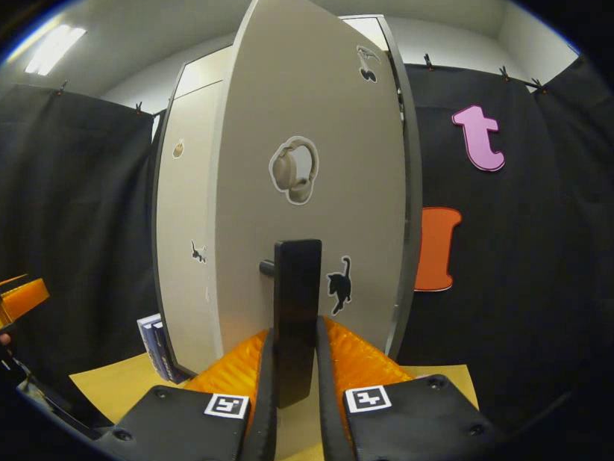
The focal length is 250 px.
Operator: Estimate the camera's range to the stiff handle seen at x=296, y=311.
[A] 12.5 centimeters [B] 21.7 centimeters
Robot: A
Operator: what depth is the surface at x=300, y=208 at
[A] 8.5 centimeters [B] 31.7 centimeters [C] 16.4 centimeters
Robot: C
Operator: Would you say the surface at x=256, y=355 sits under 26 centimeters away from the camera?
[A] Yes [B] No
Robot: A
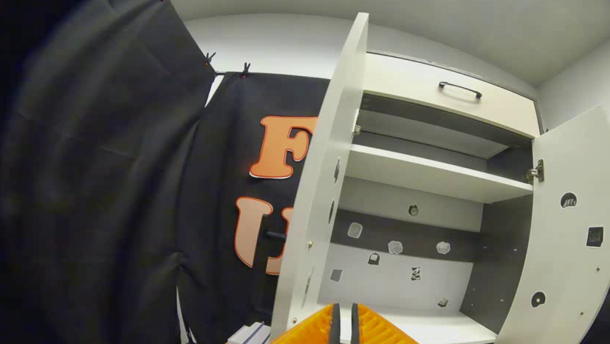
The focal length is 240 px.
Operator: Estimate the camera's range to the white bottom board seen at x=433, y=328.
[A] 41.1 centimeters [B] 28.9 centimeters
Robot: A
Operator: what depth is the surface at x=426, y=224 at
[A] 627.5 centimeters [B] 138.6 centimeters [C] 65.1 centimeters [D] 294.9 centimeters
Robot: C
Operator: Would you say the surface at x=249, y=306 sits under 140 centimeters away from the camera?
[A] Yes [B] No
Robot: A
